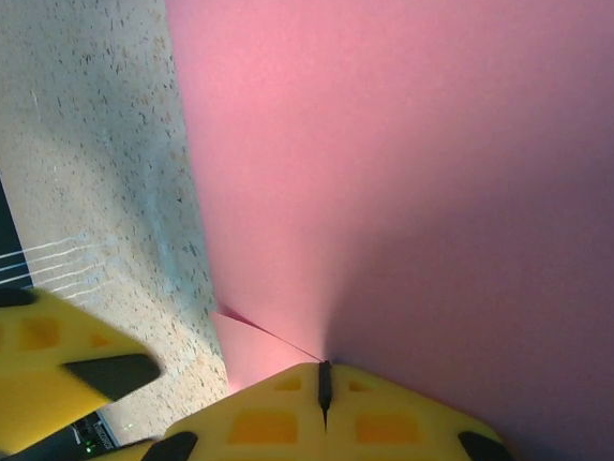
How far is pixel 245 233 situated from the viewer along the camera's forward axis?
0.348 feet

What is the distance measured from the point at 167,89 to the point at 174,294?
0.077 meters

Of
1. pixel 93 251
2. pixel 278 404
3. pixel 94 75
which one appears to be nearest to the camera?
pixel 278 404

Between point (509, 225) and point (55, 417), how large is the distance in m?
0.133

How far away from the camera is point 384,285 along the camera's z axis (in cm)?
7.5

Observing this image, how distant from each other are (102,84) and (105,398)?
11.1 cm

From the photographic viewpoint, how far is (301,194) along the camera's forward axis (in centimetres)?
8.5

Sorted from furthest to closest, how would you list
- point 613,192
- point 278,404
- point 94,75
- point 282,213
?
point 94,75 > point 282,213 > point 278,404 > point 613,192

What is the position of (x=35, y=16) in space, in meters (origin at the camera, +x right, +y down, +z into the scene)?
(-0.128, -0.101, 0.201)

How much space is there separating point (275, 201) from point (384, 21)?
0.044 meters

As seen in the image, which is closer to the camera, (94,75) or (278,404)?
(278,404)

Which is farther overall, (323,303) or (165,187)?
(165,187)

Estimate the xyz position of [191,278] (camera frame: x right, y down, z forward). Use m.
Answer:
(-0.039, 0.016, 0.143)

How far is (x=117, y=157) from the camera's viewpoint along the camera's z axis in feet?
0.548

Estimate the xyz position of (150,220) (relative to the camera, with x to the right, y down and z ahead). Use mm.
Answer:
(-58, -4, 158)

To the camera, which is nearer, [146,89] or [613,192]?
[613,192]

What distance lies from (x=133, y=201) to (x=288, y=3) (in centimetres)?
11.8

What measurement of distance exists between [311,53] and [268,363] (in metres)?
0.082

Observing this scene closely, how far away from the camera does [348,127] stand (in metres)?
0.071

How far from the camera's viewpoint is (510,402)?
6.1 cm

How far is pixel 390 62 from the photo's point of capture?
0.061 m

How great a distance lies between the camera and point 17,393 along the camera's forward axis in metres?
0.109

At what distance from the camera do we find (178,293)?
0.156 m
